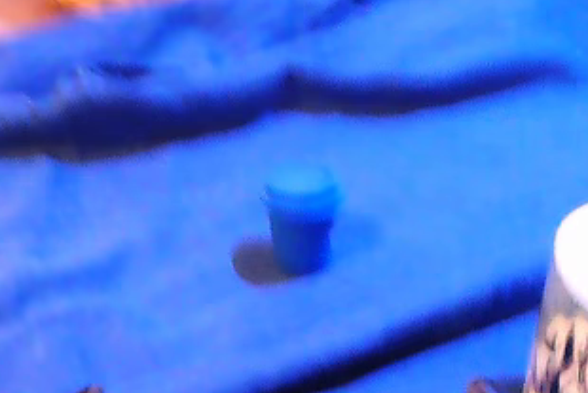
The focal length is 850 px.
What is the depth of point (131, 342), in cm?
33.0
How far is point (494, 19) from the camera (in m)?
0.535
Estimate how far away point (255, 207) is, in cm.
41.6
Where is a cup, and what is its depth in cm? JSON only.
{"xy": [300, 192], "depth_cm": 35.4}
